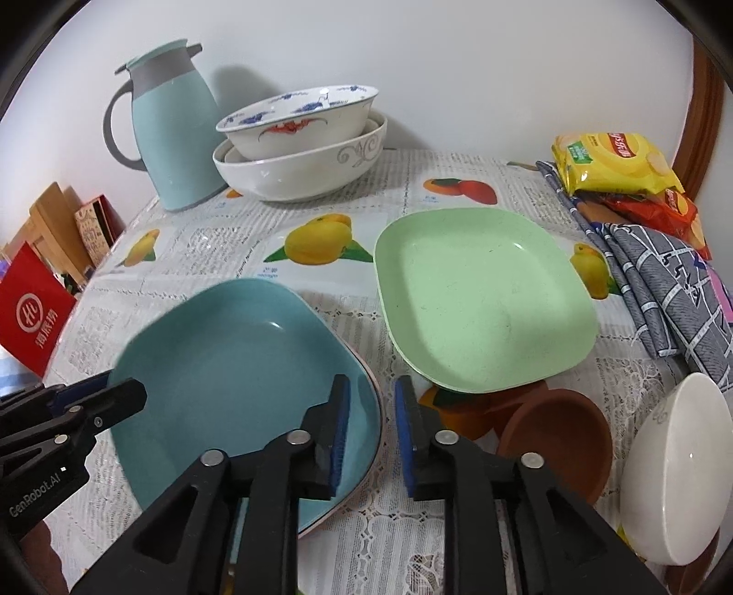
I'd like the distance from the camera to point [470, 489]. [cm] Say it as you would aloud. six centimetres
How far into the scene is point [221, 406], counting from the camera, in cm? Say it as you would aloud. fourteen centimetres
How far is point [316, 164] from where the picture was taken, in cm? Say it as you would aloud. twenty-one centimetres
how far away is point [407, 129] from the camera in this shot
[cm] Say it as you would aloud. thirty-four centimetres
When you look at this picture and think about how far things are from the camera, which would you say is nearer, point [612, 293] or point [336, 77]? point [612, 293]
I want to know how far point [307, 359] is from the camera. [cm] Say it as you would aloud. fifteen centimetres
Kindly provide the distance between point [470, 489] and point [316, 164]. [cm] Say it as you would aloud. twenty-four centimetres
